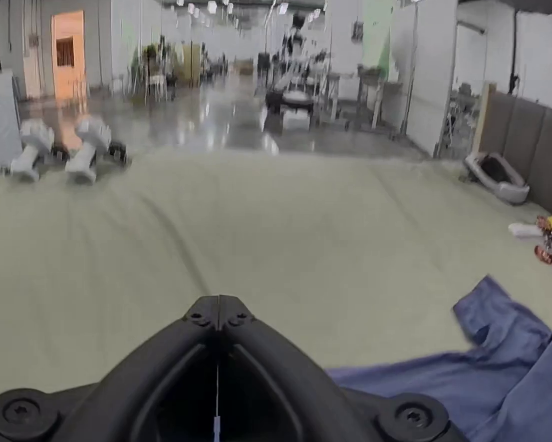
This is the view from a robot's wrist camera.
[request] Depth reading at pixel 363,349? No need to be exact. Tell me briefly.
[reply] I'd say 0.3 m.
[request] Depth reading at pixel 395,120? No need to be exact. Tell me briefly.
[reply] I'd say 3.7 m.
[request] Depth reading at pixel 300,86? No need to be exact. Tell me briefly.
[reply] I'd say 4.1 m.
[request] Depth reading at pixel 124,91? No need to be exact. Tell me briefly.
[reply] I'd say 5.5 m.
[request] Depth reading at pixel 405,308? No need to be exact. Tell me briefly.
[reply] I'd say 0.4 m.
